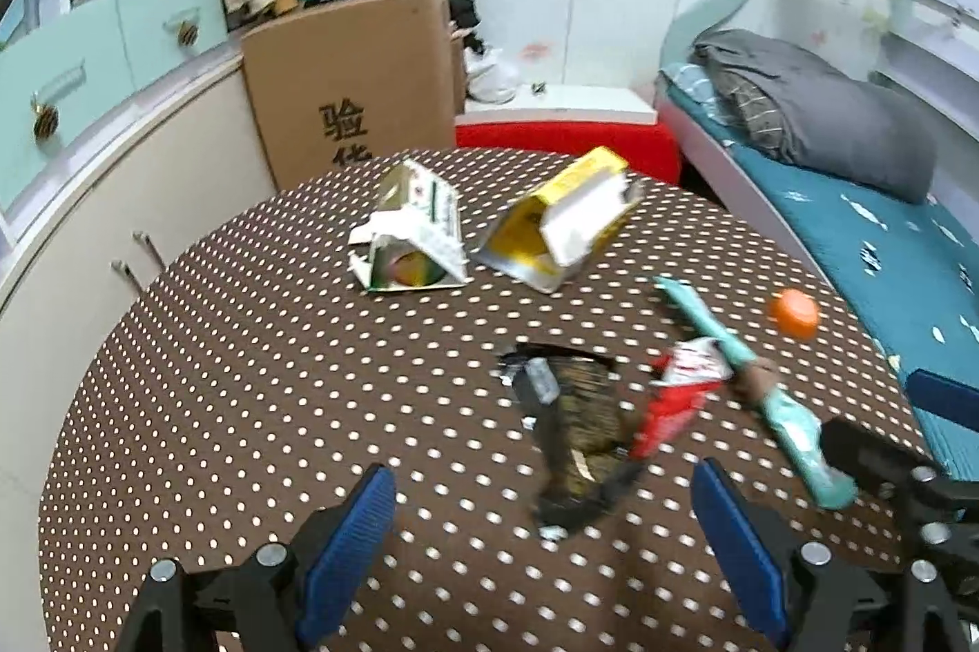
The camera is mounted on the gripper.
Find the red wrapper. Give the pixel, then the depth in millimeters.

(x=676, y=403), 160 mm

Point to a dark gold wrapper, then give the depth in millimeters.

(x=573, y=417), 161 mm

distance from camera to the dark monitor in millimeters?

This photo doesn't show any dark monitor.

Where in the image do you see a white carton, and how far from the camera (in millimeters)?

(x=414, y=230), 197 mm

